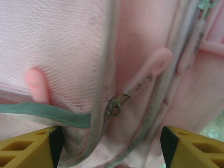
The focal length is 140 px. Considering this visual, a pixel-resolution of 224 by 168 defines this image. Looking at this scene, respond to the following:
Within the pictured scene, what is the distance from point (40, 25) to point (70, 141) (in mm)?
75

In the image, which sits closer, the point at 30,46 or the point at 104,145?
the point at 30,46

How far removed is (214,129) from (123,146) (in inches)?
3.20

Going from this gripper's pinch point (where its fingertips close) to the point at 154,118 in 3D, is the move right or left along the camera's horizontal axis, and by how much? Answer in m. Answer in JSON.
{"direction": "right", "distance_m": 0.027}

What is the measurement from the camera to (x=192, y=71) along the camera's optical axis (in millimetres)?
83

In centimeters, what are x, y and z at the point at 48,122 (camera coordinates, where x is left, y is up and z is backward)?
(4.0, -2.4, -8.5)

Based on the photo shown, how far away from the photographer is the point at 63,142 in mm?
95

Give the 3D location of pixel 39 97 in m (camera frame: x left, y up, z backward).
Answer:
(0.045, -0.008, -0.084)

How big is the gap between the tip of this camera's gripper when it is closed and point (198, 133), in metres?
0.059

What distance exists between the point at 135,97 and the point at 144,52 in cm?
2.8

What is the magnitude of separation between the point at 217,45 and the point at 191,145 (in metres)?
0.055

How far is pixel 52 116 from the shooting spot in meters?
0.083

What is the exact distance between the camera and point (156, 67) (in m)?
0.074

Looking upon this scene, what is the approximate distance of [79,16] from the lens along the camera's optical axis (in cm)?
7.0

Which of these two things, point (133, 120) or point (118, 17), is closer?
point (118, 17)

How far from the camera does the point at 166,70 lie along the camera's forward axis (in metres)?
0.079

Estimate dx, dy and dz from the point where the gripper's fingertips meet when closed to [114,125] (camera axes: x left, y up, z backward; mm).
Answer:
(0, 5, -5)

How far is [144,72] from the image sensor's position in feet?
0.249

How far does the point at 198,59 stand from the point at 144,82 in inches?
1.37

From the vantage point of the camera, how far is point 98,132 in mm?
87

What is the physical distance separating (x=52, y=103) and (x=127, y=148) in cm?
6.2

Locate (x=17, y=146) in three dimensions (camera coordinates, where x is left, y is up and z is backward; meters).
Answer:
(0.050, -0.033, -0.071)

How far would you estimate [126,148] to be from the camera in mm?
101
